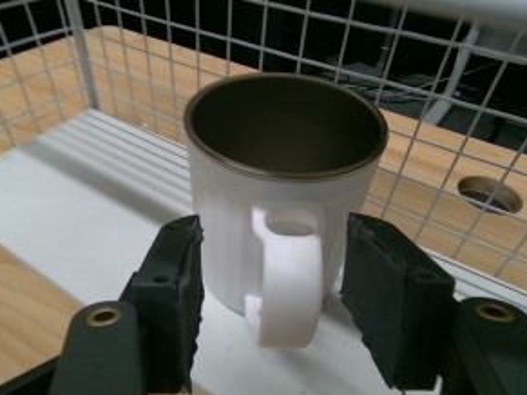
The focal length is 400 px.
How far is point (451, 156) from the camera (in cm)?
36.4
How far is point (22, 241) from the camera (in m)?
0.249
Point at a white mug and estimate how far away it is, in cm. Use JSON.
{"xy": [287, 134], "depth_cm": 22.0}
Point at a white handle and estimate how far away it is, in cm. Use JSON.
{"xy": [281, 312], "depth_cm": 13.3}
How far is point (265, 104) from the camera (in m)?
0.210
